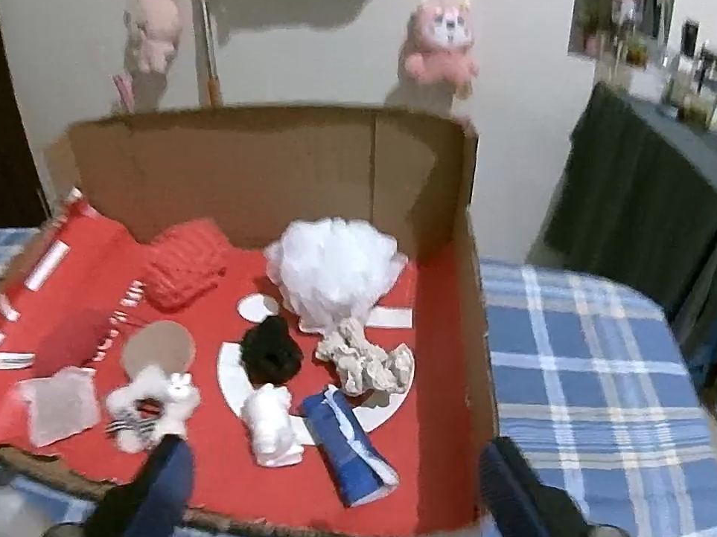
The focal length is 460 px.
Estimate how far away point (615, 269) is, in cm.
87.6
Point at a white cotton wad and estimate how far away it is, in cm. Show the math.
Pixel: (330, 268)
Edges: (309, 221), (367, 316)
Size in pixels = √((367 - 309)² + (316 - 221)²) = 111 px
Real size ≈ 8.0 cm
Depth = focal length × real size / size in pixels = 460 × 8.0 / 111 = 33.2 cm
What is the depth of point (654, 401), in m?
0.28
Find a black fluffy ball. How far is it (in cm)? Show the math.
Pixel: (272, 359)
Edges: (255, 327), (284, 383)
Size in pixels = √((284 - 255)² + (383 - 327)²) = 63 px
Real size ≈ 4.2 cm
Depth = focal length × real size / size in pixels = 460 × 4.2 / 63 = 30.7 cm
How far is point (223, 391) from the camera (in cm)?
30.1
